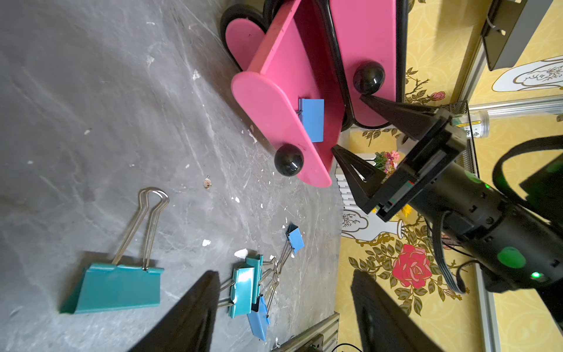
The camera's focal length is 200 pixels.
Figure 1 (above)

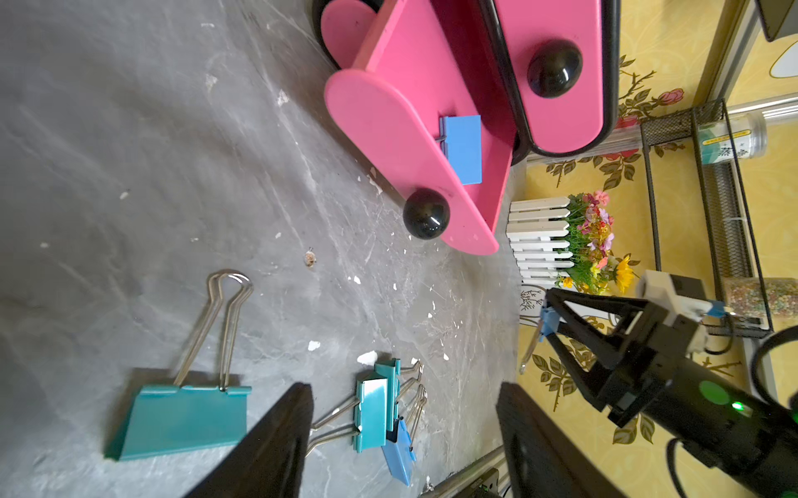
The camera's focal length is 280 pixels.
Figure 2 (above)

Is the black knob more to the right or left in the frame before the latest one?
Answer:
right
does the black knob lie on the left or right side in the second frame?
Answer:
right
